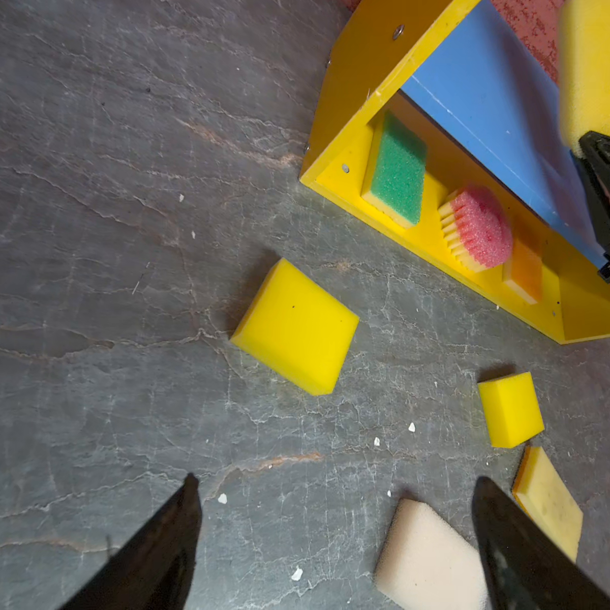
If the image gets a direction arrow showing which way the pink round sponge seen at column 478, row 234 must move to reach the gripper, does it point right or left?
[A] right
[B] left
[B]
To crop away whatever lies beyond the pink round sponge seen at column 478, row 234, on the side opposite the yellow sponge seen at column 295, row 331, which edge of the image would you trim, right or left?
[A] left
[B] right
[B]
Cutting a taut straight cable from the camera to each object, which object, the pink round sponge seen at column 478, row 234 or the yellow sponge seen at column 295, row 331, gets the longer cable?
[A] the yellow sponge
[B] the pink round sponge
[B]
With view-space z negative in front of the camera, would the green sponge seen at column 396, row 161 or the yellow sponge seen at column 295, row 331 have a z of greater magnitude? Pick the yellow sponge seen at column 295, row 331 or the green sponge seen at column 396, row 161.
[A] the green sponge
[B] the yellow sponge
[A]
